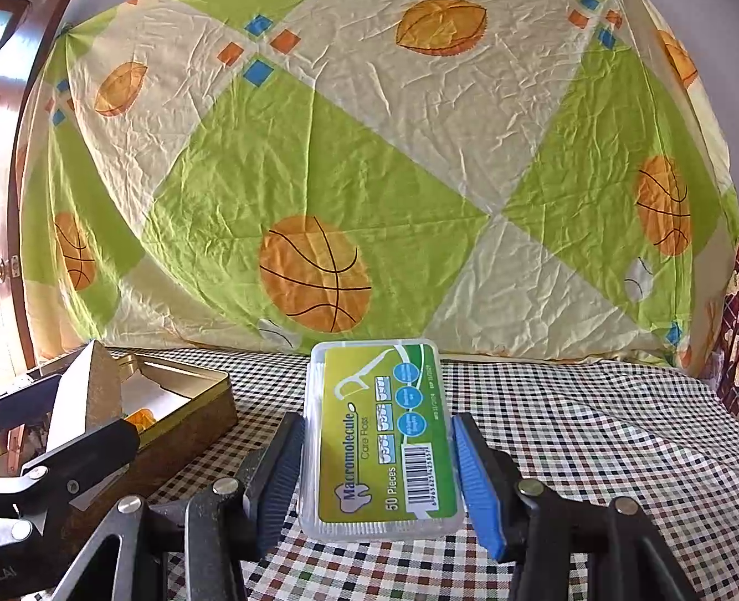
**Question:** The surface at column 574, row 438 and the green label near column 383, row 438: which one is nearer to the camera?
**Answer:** the green label near column 383, row 438

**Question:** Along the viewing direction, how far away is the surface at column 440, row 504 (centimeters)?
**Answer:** 8.6 cm.

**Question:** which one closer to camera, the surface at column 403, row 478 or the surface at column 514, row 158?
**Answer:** The surface at column 403, row 478, by the look of it.

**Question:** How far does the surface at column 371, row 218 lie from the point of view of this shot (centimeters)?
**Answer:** I'd say 42.5 cm.

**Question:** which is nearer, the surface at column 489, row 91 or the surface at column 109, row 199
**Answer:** That would be the surface at column 489, row 91.

